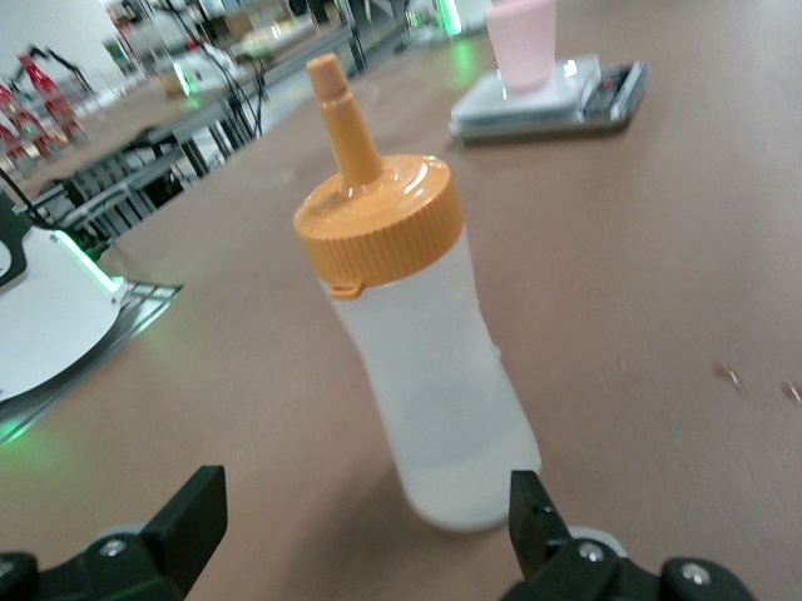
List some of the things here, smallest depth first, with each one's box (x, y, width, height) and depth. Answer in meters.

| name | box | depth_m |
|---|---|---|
| orange-capped squeeze bottle | [294, 54, 246, 477] | 0.138 |
| pink cup | [485, 0, 71, 91] | 0.514 |
| digital scale | [450, 55, 198, 86] | 0.516 |
| red bottle | [19, 54, 61, 85] | 1.433 |

